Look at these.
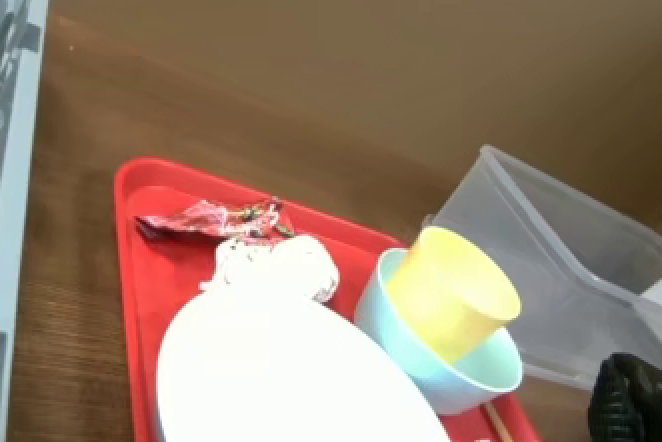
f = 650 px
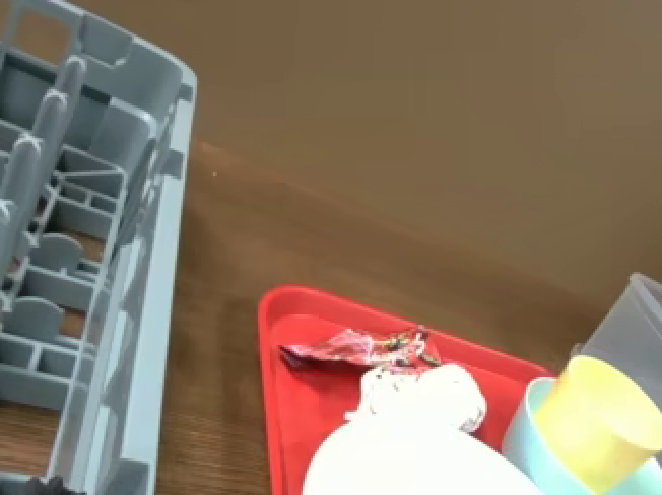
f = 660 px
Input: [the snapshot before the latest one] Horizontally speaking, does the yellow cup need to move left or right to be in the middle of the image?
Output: left
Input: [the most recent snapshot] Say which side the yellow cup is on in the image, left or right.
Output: right
